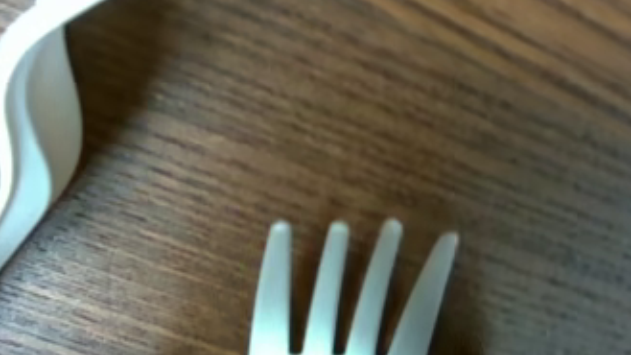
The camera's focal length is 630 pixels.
(1) What's the distance to the point at (x=167, y=114) from the camera position? Tell me briefly.
Solution: Estimated at 84 mm.
(2) What's the distance to the point at (x=221, y=48) from the camera position? Tell me briefly.
Solution: Estimated at 82 mm.
(3) What's the distance to the point at (x=516, y=269) from the camera position? Tell me briefly.
Solution: Estimated at 92 mm.
(4) What's the distance to the point at (x=514, y=116) from the camera position? Tell me briefly.
Solution: Estimated at 85 mm.
(5) What's the distance to the point at (x=392, y=73) from the camera position? Tell me briefly.
Solution: Estimated at 83 mm.
(6) What's the distance to the point at (x=206, y=104) from the camera position? Tell me briefly.
Solution: Estimated at 84 mm.
(7) the depth at the point at (x=472, y=125)? Tell me briefly.
Solution: 85 mm.
